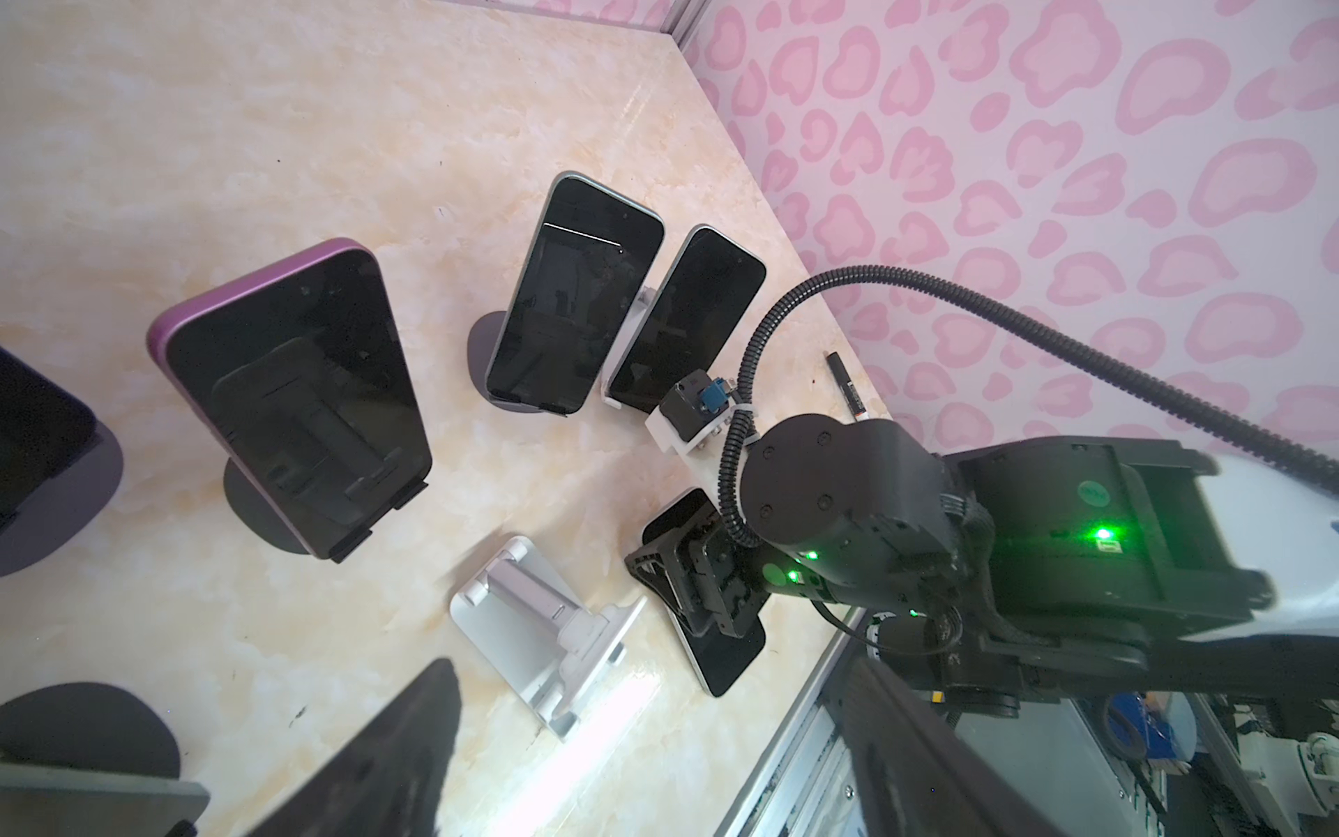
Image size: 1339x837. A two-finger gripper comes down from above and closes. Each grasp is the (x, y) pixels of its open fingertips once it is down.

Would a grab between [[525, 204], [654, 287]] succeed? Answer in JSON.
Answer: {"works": true}

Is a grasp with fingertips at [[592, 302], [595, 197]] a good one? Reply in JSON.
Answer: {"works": true}

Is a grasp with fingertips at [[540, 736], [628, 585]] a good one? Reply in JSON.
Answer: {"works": true}

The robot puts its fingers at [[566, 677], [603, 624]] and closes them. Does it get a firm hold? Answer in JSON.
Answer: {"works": false, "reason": "too_narrow"}

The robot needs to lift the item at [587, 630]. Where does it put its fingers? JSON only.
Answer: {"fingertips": [[539, 723], [624, 589]]}

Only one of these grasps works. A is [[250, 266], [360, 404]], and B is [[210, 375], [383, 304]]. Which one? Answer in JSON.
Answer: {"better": "A", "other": "finger_hits_object"}

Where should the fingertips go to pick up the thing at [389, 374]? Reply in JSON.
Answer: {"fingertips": [[157, 430], [409, 304]]}

